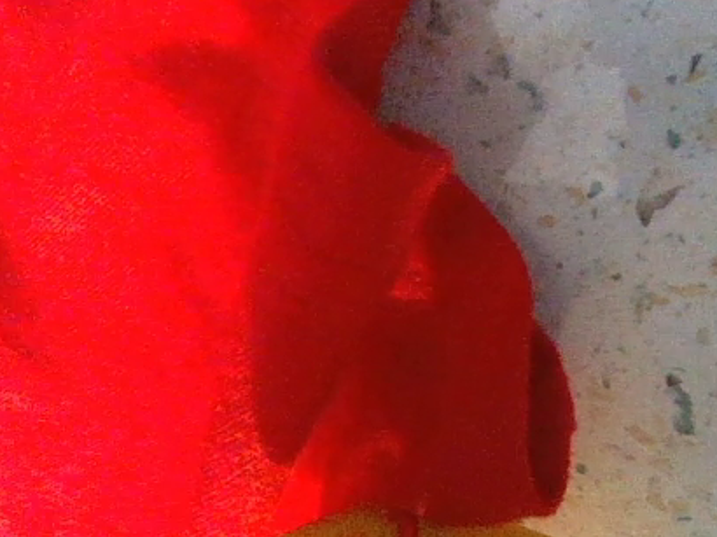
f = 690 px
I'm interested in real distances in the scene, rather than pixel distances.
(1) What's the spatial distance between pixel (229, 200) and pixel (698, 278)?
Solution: 5.7 cm
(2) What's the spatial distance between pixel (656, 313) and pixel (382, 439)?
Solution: 3.6 cm
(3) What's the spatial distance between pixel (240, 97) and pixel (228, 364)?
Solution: 3.6 cm
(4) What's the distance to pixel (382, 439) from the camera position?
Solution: 8.4 cm
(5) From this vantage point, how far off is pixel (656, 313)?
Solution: 7.6 cm
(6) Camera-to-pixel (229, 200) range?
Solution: 8.9 cm
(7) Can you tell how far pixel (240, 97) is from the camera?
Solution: 8.5 cm
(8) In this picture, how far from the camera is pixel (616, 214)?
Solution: 7.4 cm
